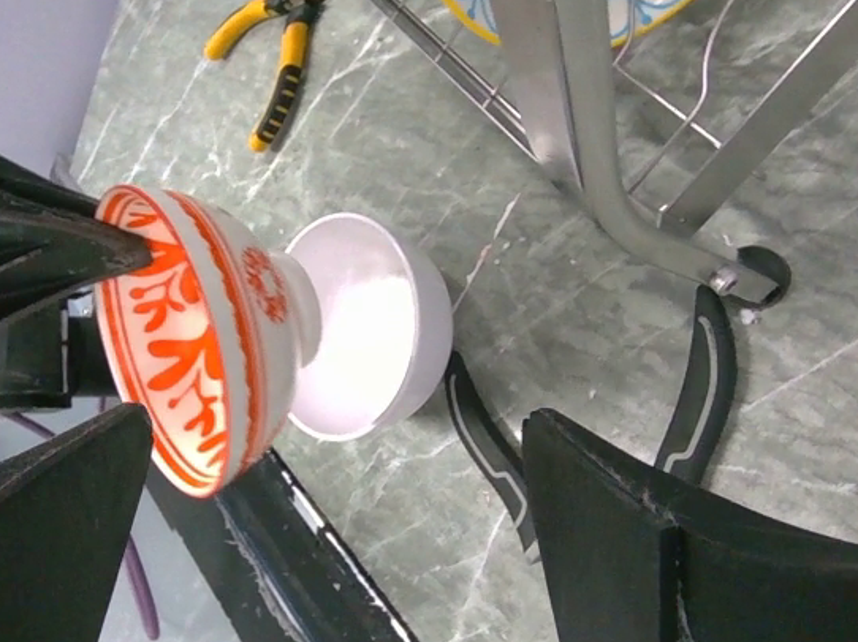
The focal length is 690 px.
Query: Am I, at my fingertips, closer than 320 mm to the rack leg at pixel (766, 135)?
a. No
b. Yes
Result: b. Yes
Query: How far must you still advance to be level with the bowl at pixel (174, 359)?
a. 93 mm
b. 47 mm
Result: a. 93 mm
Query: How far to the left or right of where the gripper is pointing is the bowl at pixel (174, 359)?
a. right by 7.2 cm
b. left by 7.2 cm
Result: b. left by 7.2 cm
